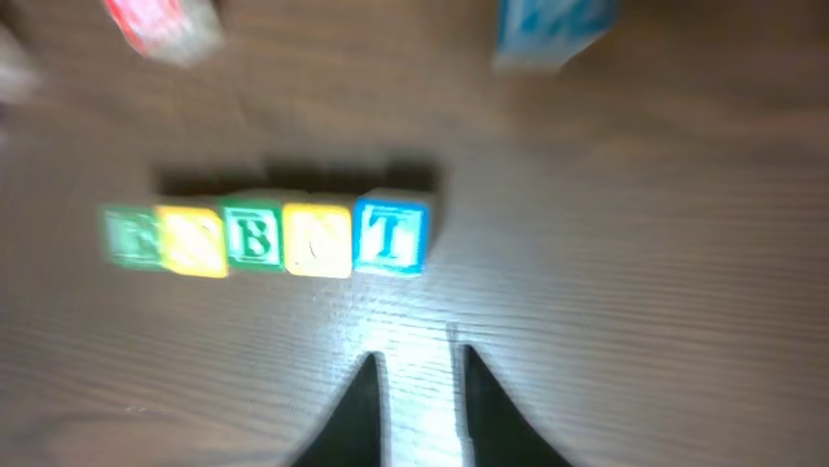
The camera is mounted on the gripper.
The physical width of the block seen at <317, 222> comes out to 3 cm.
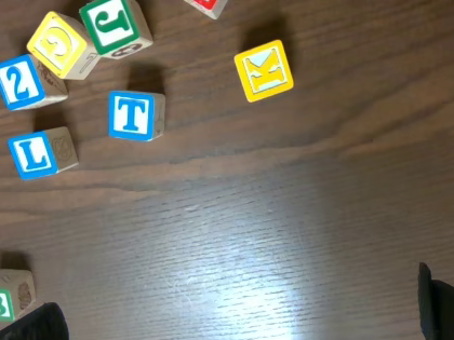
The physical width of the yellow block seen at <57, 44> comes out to 3 cm.
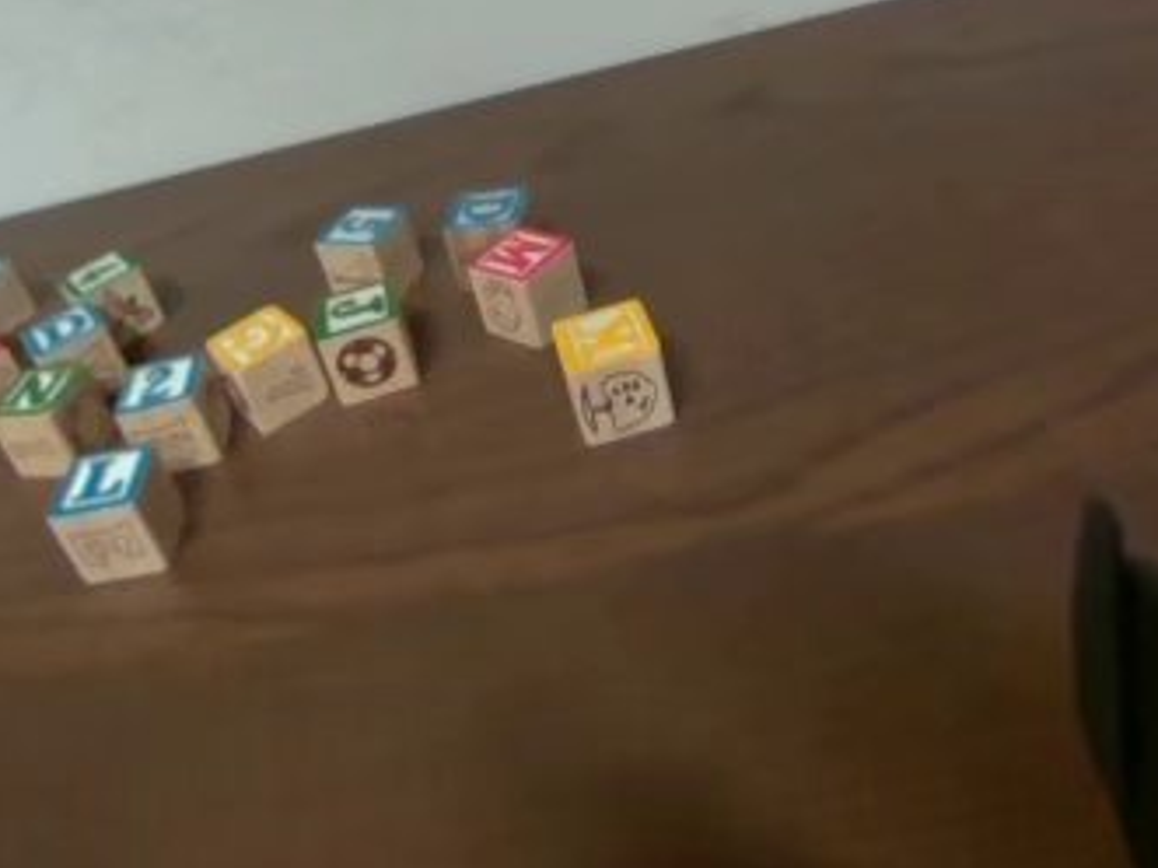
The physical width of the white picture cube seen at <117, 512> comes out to 4 cm.
